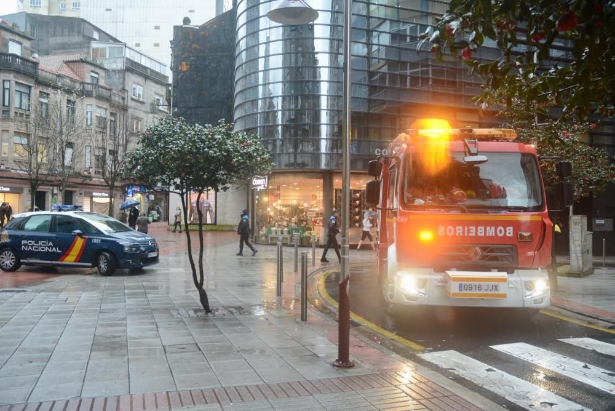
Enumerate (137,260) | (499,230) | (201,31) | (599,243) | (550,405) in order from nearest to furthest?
(550,405), (499,230), (137,260), (599,243), (201,31)

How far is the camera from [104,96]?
150ft

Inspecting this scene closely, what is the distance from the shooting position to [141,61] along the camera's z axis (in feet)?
183

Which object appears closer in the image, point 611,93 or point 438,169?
point 611,93

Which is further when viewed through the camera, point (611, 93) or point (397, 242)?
point (397, 242)

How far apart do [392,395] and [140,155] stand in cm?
679

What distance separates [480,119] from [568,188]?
20.5 m

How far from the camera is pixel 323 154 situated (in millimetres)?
25906

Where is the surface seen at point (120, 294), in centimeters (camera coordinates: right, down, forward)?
(-375, 179, 1047)

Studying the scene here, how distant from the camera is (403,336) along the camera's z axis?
7.26m

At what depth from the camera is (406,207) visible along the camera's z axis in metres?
7.62

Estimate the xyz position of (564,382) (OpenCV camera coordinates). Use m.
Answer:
(2.62, 1.80, 5.30)

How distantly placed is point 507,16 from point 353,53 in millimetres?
22560

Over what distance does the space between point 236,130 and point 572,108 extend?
25370 millimetres

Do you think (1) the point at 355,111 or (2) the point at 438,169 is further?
(1) the point at 355,111

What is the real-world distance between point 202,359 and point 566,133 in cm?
1403

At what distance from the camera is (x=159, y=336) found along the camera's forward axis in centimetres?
685

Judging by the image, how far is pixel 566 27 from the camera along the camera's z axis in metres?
3.57

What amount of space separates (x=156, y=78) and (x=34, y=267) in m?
43.7

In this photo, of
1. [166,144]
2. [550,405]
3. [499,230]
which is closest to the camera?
[550,405]

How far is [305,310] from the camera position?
8.09 m

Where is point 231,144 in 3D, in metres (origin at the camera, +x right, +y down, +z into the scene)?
(-1.36, -1.09, 9.32)

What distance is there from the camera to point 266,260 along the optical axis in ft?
59.9
